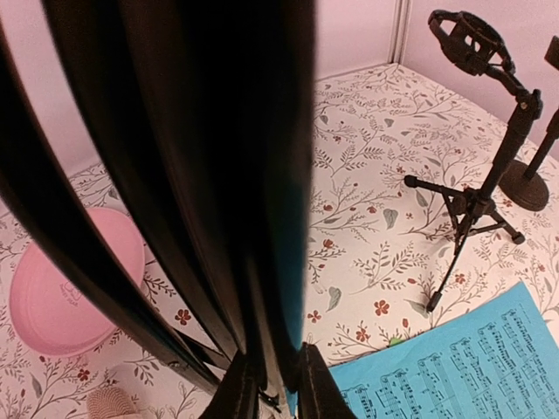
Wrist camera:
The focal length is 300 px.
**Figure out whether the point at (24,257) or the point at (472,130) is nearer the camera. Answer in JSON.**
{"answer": "point at (24,257)"}

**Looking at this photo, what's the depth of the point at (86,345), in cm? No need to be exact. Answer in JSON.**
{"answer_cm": 24}

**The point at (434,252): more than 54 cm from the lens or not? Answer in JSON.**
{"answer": false}

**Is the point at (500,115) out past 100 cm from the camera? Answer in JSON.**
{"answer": false}

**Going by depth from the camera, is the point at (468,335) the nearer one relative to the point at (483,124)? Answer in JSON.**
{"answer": true}

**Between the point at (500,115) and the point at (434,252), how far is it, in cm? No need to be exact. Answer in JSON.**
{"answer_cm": 50}

